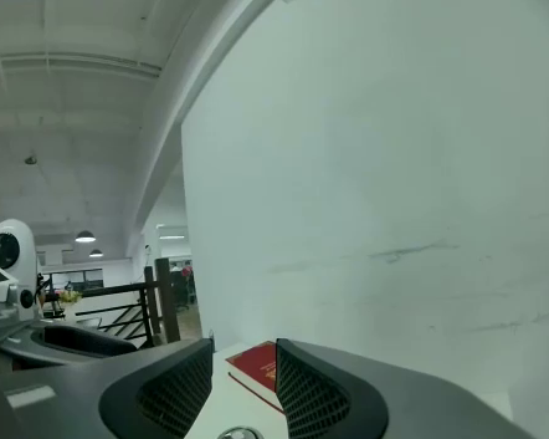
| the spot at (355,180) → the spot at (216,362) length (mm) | 655 |
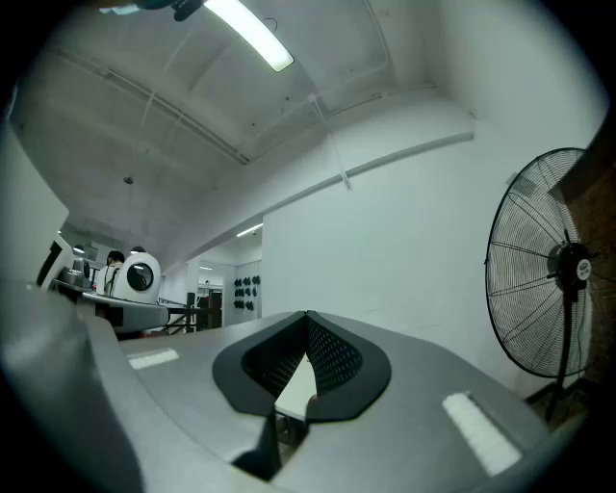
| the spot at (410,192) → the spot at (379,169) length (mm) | 325 |
